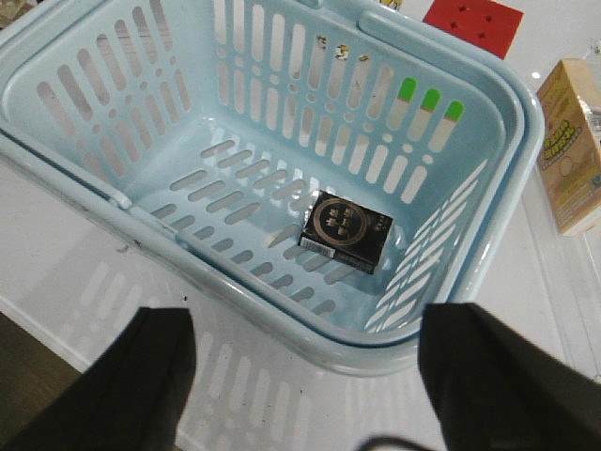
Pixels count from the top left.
[request] From this photo, how wide is the tissue near (346, 230)? Give it in inches. Answer in a sentence.
[reply] The physical width of the tissue near (346, 230) comes out to 2.8 in.
[request] Which of the basket near (85, 188) and the tissue near (346, 230) is at the front, depth-wise? Answer in a sentence.
[reply] Between the basket near (85, 188) and the tissue near (346, 230), the one that comes first in depth is the basket.
[request] From where this photo was taken, how far away is the red block near (471, 23)? Give it in inches. Answer in a sentence.
[reply] The estimated depth of the red block near (471, 23) from the camera is 18.4 in.
